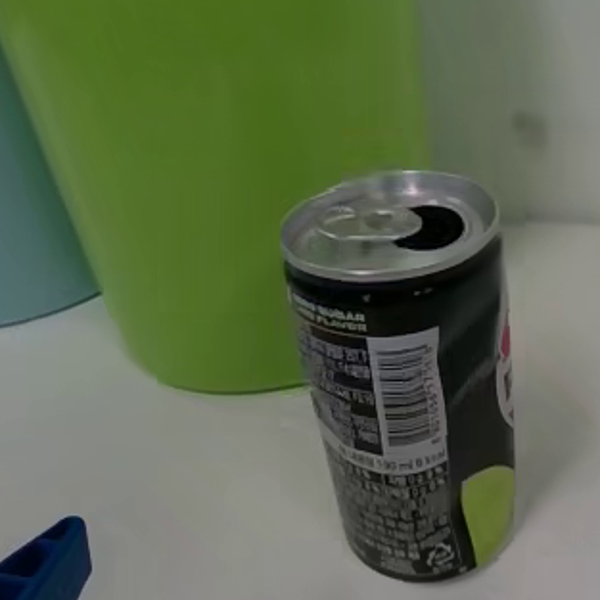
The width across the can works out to 2.0 inches.
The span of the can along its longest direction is 4.4 inches.
